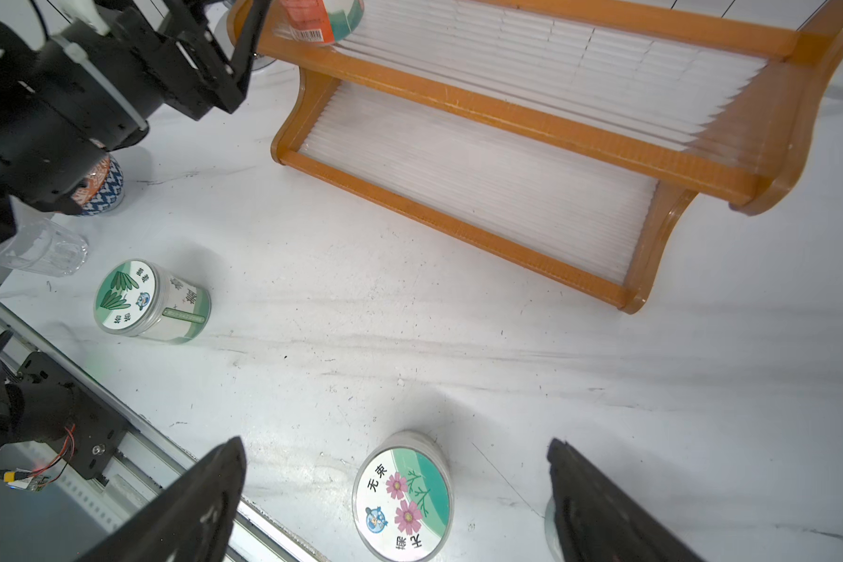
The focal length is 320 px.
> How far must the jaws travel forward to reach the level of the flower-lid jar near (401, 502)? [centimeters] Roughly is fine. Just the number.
9
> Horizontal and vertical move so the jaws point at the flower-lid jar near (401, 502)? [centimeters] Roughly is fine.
right by 1, then down by 17
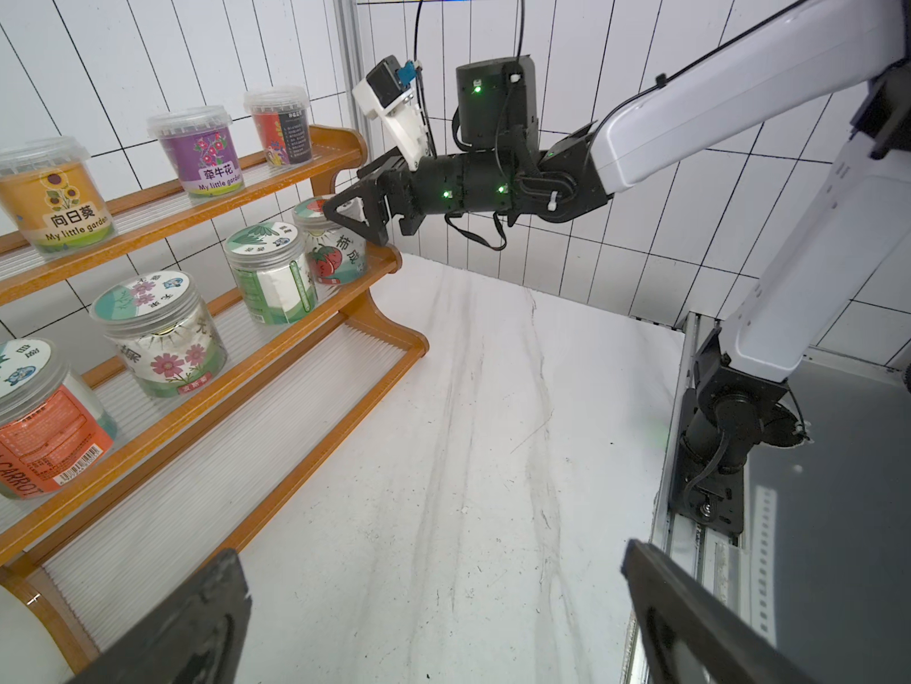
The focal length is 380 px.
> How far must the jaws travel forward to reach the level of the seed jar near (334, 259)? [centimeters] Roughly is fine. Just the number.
40
